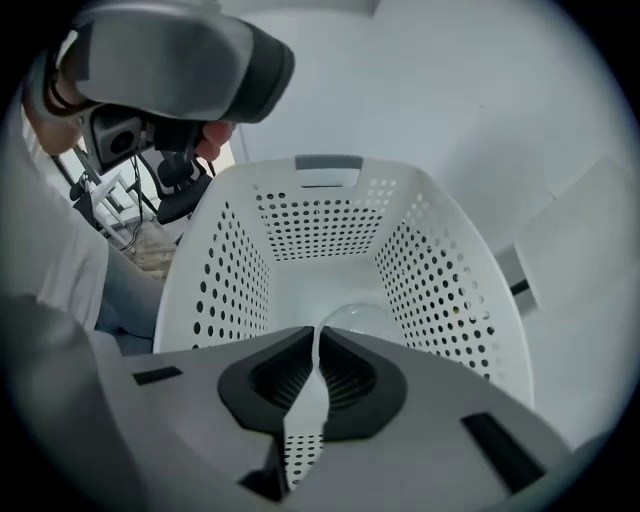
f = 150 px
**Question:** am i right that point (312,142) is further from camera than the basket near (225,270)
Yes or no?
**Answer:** Yes

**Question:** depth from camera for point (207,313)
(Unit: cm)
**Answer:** It's roughly 11.1 cm from the lens.

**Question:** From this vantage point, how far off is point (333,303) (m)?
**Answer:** Looks like 0.279 m.

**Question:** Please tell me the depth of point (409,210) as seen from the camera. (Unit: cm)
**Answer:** It's 20.2 cm away.

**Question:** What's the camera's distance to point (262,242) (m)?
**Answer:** Somewhere near 0.240 m.

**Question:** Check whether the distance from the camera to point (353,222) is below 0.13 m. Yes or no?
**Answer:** No

